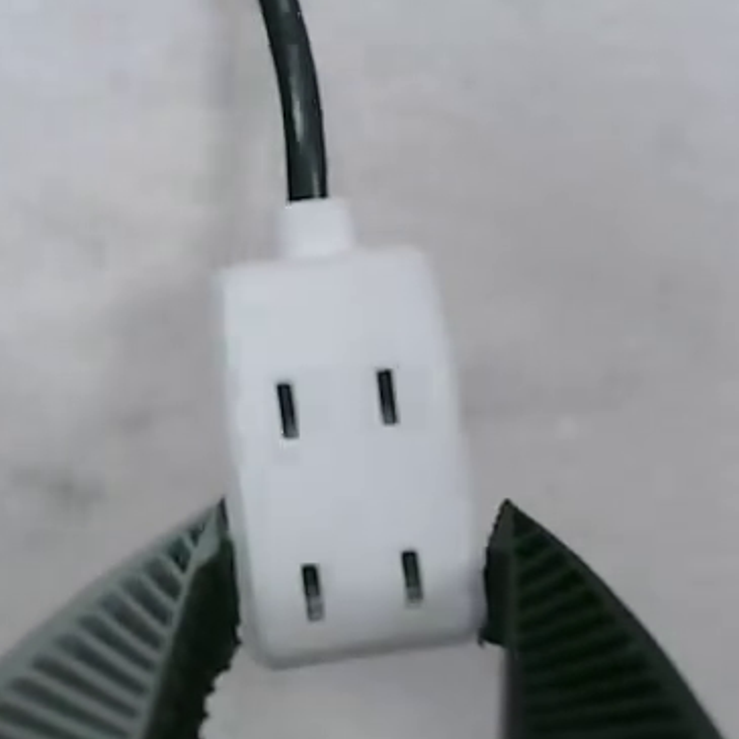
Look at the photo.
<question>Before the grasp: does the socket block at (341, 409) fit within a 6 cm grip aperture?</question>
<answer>yes</answer>
